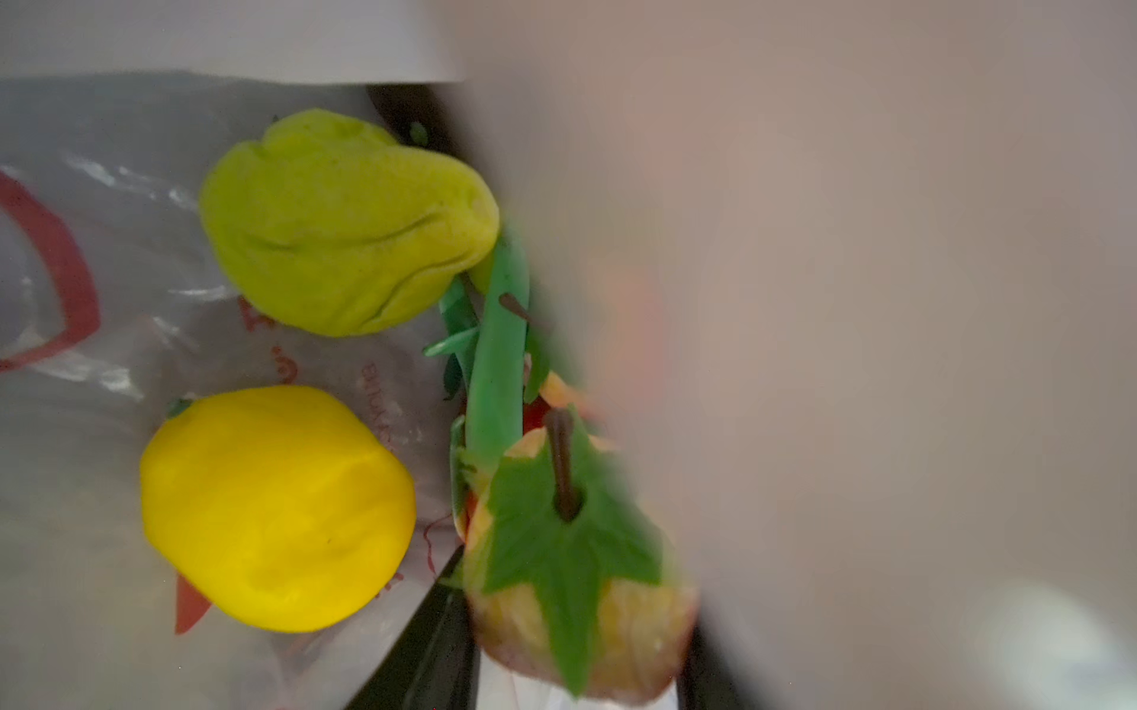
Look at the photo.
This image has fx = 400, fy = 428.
Relative to the green bumpy fruit at 345,220, is the camera's pointing error a rightward one? Answer in JSON.
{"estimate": "yes"}
If the camera turned away from the plastic bag at 128,329 by mistake, from which edge of the view would the plastic bag at 128,329 leave, left or right? Answer in JSON.
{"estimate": "left"}
If the camera had to dodge the plastic bag at 128,329, which way should it dodge, right or left? Answer in JSON.
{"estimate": "right"}
For someone facing the lens head-on, which arm, left or right, would have to reach across their body to touch the green bumpy fruit at 345,220? Answer in JSON.
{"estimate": "left"}
After turning the picture upside down, would the green bumpy fruit at 345,220 end up nearer the top edge than the yellow fruit at 278,499? Answer in JSON.
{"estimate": "no"}
